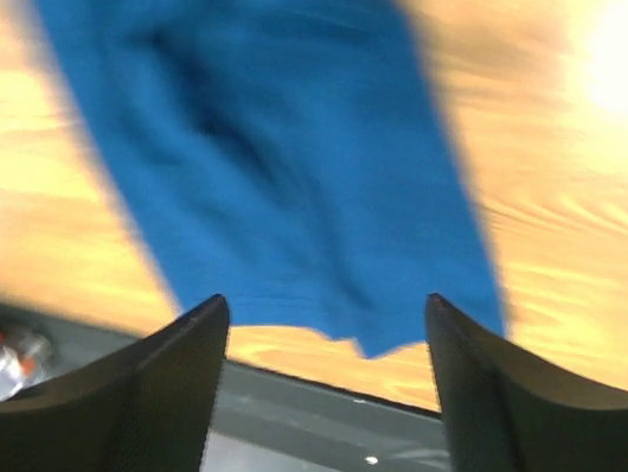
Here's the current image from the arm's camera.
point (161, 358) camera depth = 0.10 m
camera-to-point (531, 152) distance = 0.18 m
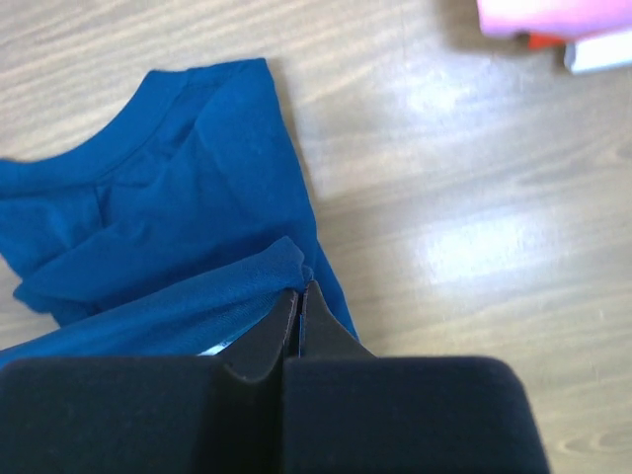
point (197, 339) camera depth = 0.16 m
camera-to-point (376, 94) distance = 0.24 m
